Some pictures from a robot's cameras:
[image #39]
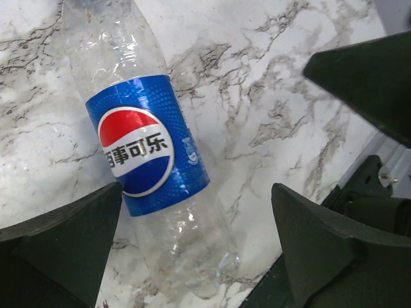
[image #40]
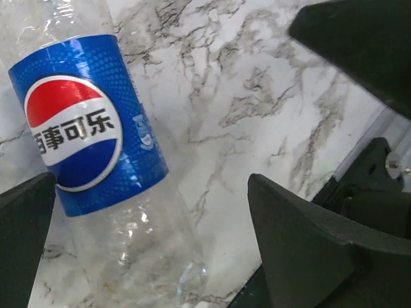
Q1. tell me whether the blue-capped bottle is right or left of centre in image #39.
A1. left

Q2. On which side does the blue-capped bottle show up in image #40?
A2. left

